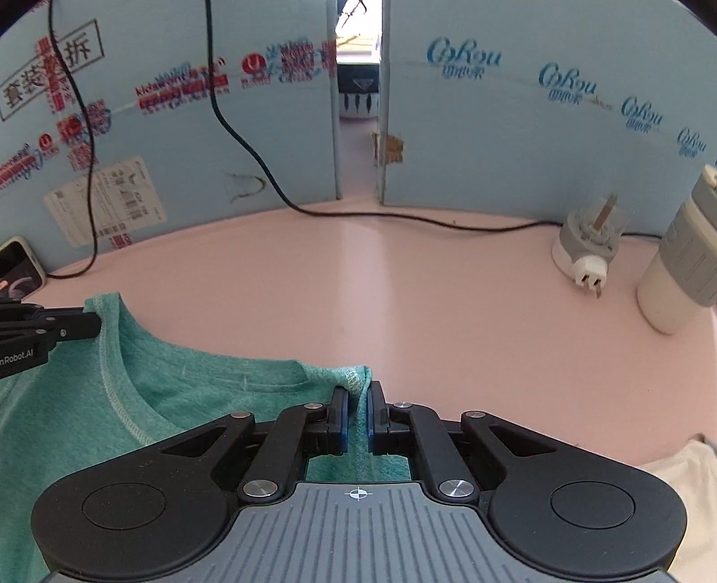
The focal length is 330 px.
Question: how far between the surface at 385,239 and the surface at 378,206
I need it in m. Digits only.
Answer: 0.046

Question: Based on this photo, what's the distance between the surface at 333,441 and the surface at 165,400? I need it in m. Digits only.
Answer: 0.139

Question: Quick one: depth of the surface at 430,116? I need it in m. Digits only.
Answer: 0.223

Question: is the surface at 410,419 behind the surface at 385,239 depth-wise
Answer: no

